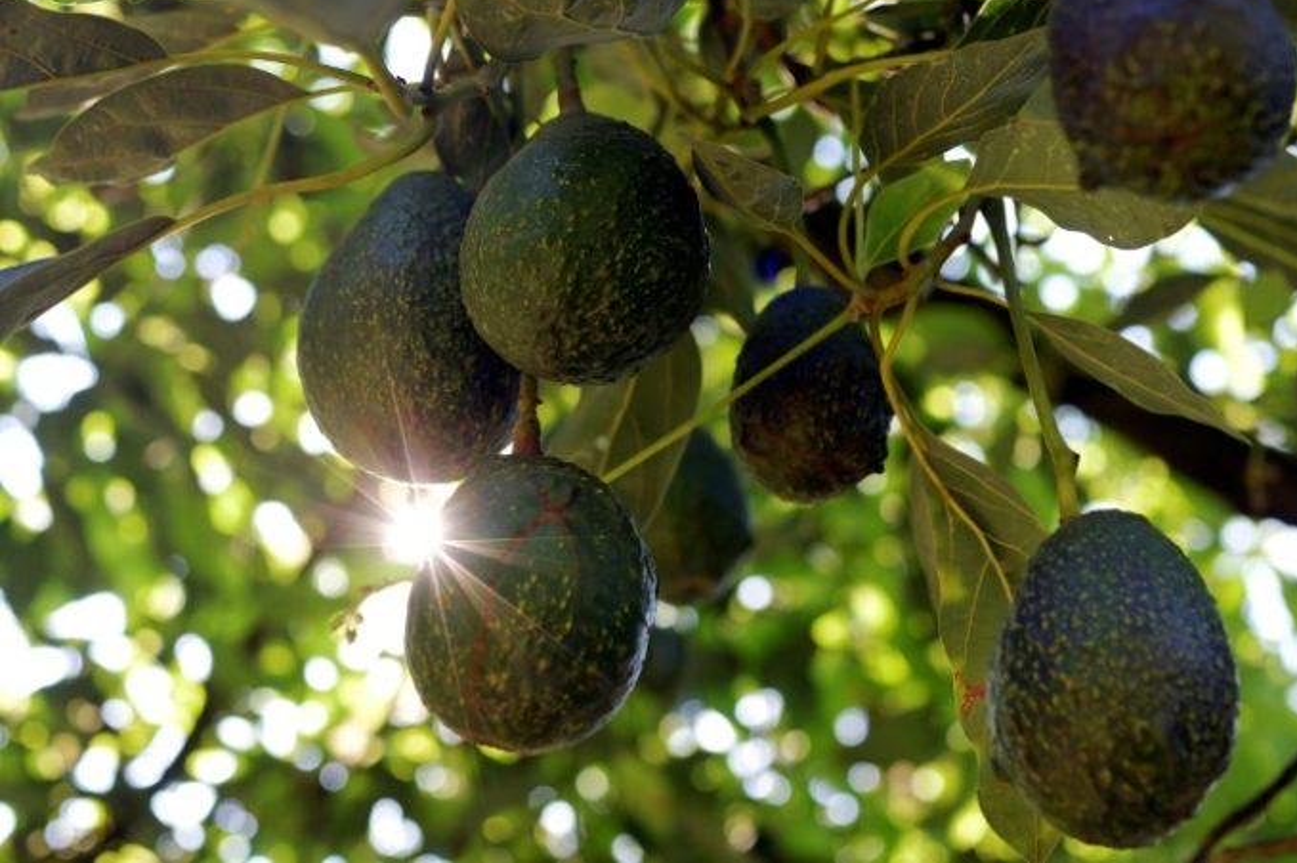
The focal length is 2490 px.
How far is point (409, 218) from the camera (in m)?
0.839
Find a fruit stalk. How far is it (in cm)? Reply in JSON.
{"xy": [1032, 369], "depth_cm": 77.3}
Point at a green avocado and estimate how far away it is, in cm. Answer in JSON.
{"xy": [1114, 682], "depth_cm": 68.6}
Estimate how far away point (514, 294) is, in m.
0.773
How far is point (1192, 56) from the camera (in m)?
0.613
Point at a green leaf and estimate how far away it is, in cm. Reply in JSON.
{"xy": [975, 596], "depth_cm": 84.3}
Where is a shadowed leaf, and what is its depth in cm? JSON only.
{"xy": [159, 121], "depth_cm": 85.6}
